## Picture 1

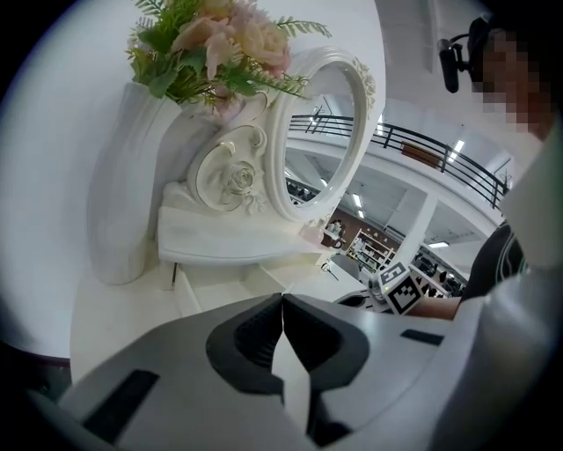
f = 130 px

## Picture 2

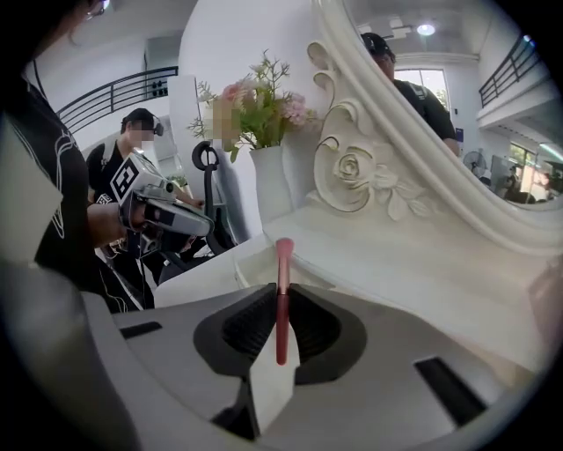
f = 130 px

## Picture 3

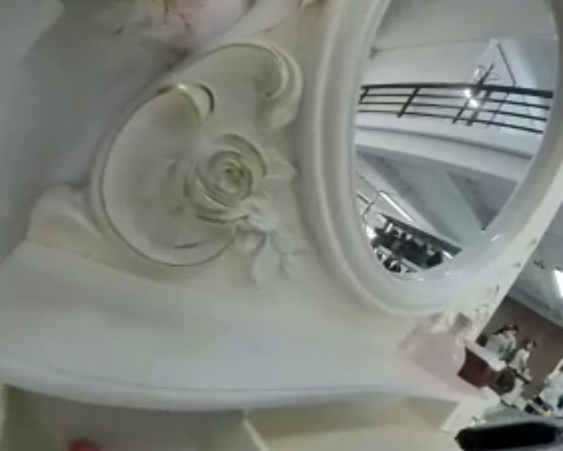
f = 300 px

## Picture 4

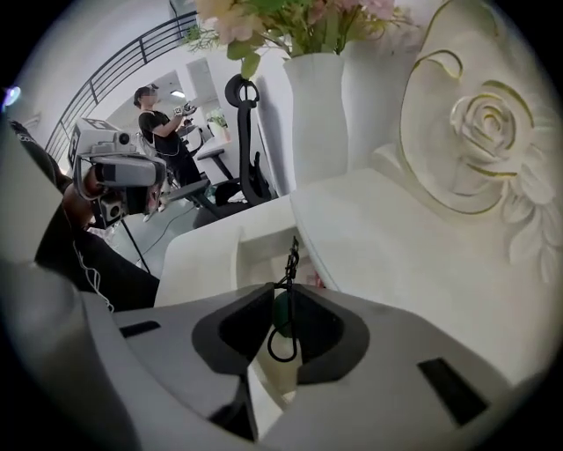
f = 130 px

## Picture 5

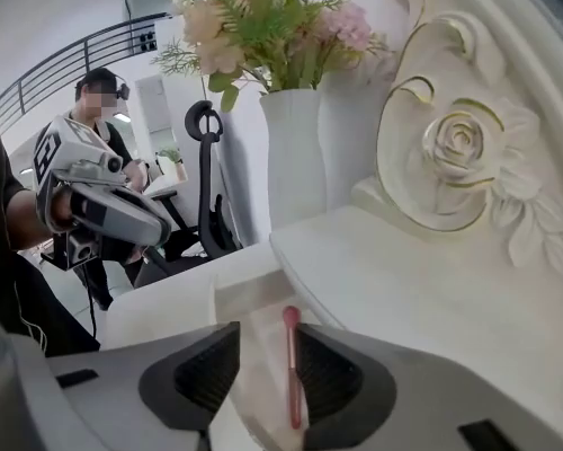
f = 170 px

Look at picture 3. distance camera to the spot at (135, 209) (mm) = 236
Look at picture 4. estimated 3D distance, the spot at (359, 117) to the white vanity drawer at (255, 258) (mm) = 245
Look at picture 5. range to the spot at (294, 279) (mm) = 128
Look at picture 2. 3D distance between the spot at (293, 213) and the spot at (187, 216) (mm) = 207
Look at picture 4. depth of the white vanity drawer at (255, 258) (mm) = 172
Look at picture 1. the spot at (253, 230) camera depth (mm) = 319
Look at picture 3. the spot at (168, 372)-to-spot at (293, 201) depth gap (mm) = 138
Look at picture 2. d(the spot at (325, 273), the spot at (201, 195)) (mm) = 1256
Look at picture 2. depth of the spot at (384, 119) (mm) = 117
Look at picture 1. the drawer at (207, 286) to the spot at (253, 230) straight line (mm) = 162
